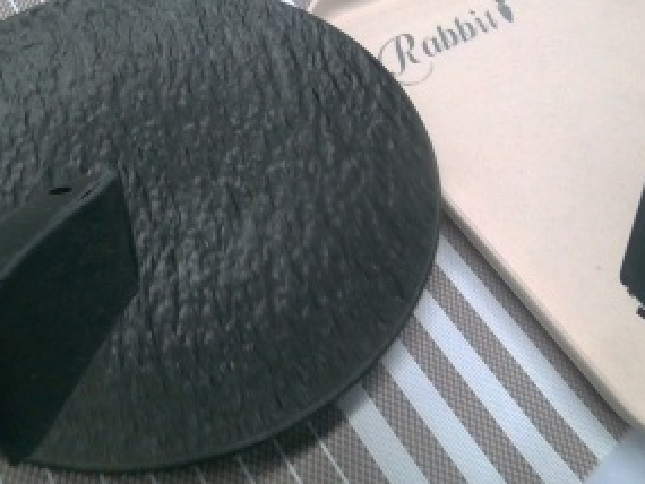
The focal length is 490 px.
Which has more distance from the camera: the spot at x=114, y=358 or the spot at x=390, y=93?
Answer: The spot at x=390, y=93.
Is the spot at x=75, y=78 less than 4 inches from the camera? Yes or no?
Answer: No.
Depth estimate for the spot at x=166, y=353, please. [inches]
Answer: ~6.4 inches.
